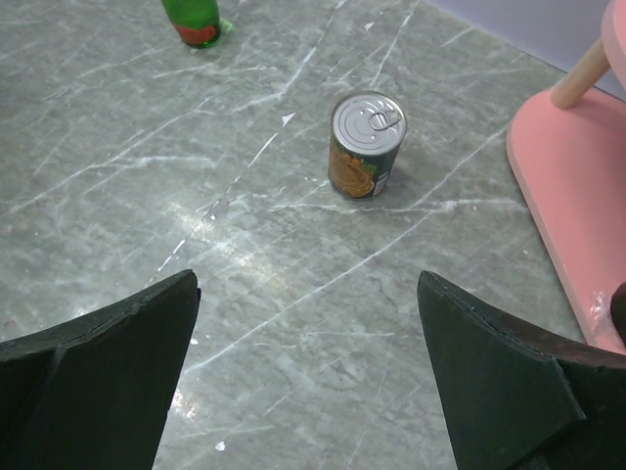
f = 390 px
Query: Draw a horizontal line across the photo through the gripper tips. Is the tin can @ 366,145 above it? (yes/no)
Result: yes
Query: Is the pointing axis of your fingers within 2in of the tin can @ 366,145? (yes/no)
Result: no
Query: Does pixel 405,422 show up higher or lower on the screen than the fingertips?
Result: lower
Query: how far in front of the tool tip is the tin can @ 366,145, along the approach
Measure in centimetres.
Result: approx. 22.0cm
